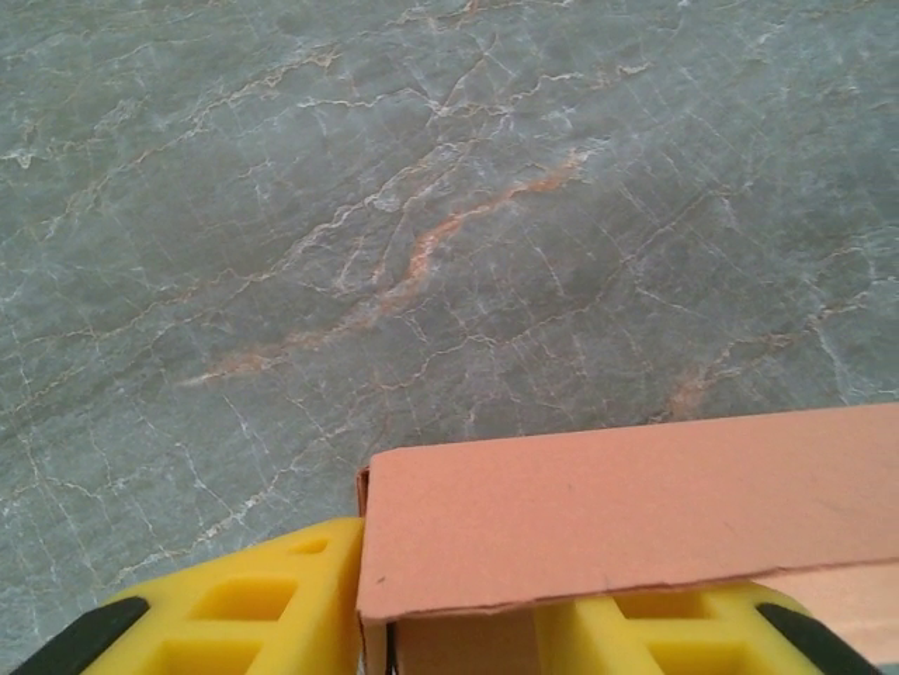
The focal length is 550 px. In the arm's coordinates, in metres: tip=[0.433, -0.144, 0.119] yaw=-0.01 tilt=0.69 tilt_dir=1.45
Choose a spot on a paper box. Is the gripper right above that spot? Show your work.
Paper box: at (488, 530)
Spot straight below the gripper: (449, 543)
Offset right in the image ≈ 0.003 m
Offset up in the image ≈ 0.004 m
Image right, in the arm's axes = (cos(yaw), sin(yaw)) = (cos(-0.01), sin(-0.01)) = (1.000, -0.010)
Image up, in the arm's axes = (-sin(yaw), cos(yaw)) = (0.010, 1.000)
Move = offset right * image right + offset up * image up = 0.003 * (1.000, -0.010) + 0.004 * (0.010, 1.000) = (0.003, 0.004) m
New position = tip + move = (0.433, -0.144) + (0.003, 0.004) = (0.436, -0.140) m
Distance to move = sqrt(0.003^2 + 0.004^2) = 0.005 m
Lined up (within 0.02 m)? 0.005 < 0.02, so yes
